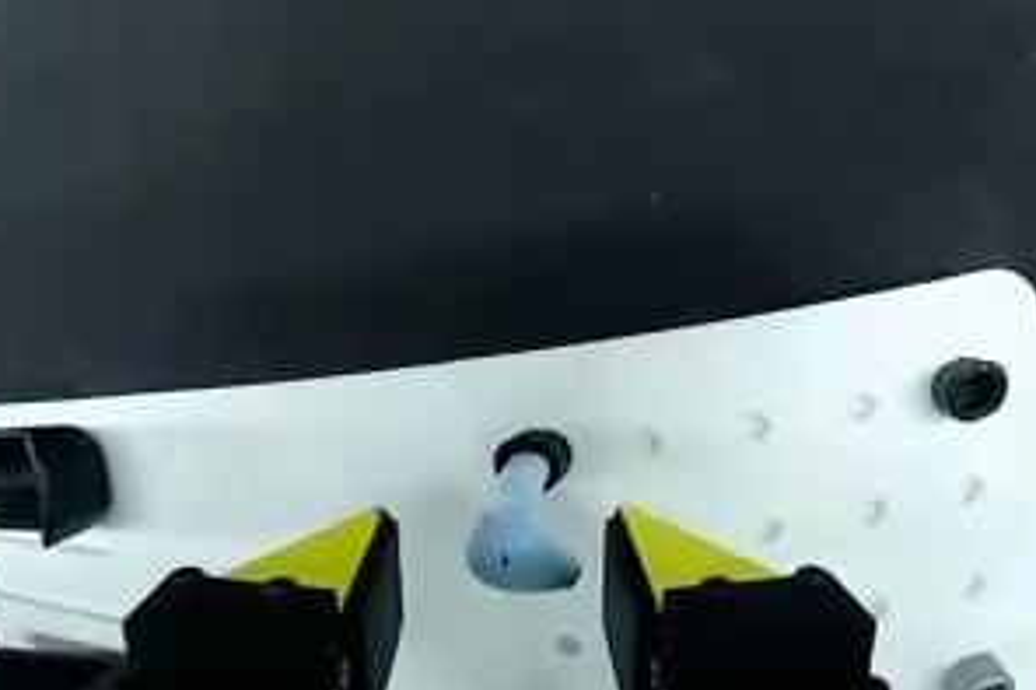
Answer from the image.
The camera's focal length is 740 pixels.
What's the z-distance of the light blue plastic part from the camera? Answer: 10.3 centimeters
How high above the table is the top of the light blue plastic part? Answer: 4.0 centimeters
